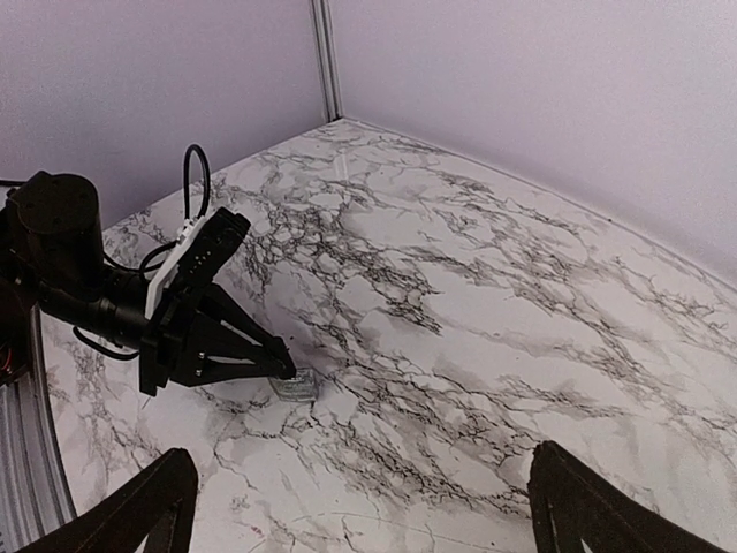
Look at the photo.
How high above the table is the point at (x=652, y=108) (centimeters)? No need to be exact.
17

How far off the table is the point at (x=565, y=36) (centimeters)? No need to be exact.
23

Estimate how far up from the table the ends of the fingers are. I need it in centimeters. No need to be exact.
20

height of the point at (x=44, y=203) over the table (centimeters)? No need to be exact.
22

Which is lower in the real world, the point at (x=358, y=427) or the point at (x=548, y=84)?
point at (x=358, y=427)

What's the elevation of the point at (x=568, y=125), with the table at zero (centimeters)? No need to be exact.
10

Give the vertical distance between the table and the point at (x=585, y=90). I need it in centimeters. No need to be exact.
16

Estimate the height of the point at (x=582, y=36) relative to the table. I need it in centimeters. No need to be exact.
24

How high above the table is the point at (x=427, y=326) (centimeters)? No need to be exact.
0

